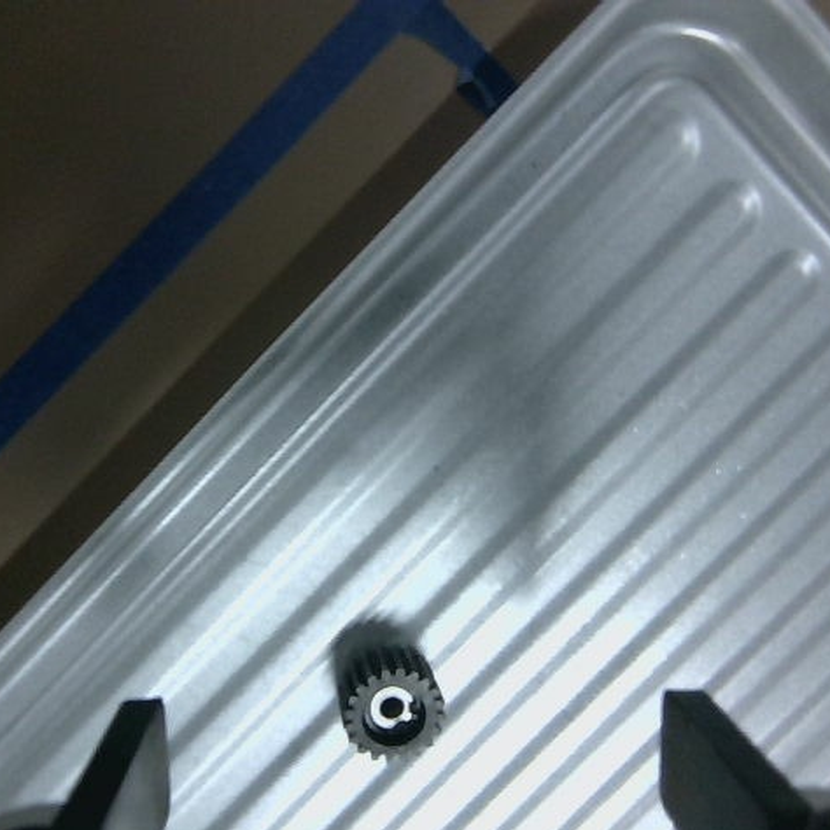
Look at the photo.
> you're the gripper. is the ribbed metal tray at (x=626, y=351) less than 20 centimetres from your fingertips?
yes
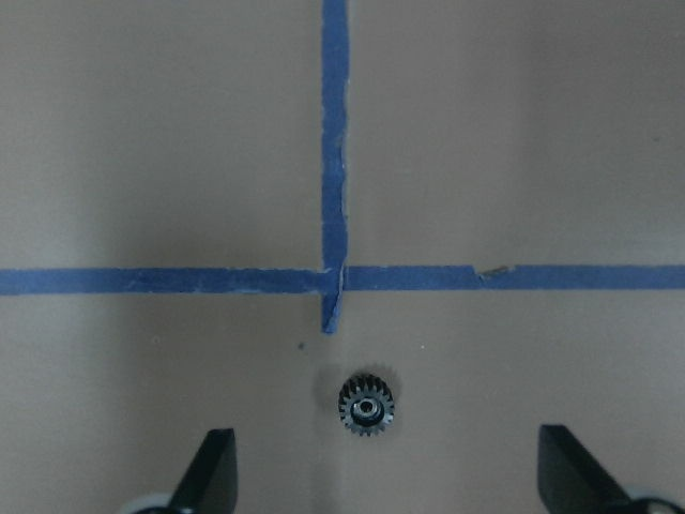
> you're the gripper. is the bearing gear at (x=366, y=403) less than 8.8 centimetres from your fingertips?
yes
